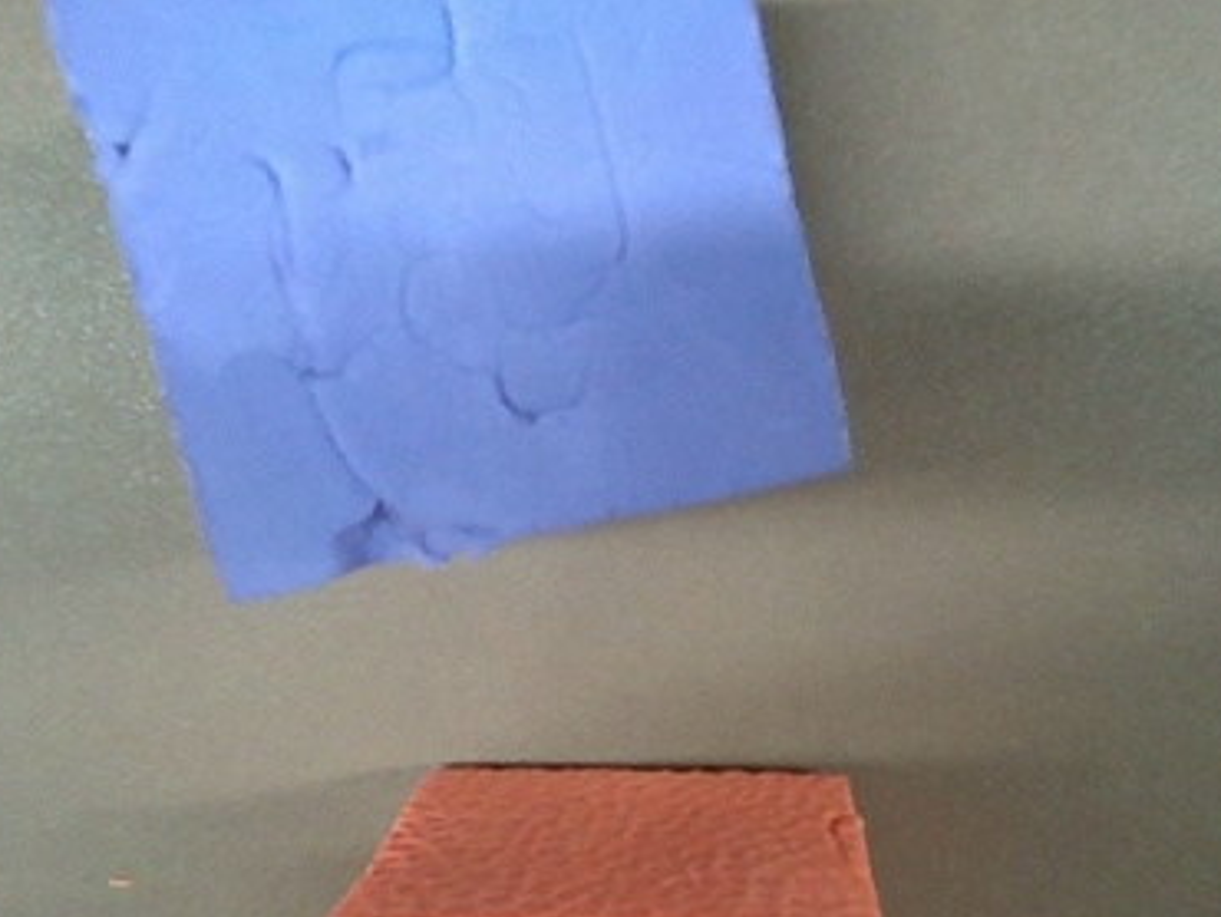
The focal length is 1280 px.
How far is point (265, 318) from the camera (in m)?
0.113
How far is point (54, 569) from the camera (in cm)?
18.0
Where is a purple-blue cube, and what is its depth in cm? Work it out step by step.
Location: (437, 146)
Endpoints: (141, 296), (781, 136)
Apparent size = sqrt((781 - 141)**2 + (296 - 136)**2) = 660 px
True size ~ 5.8 cm
Distance from the camera = focal length * true size / apparent size = 1280 * 5.8 / 660 = 11.2 cm
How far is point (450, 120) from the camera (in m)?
0.111
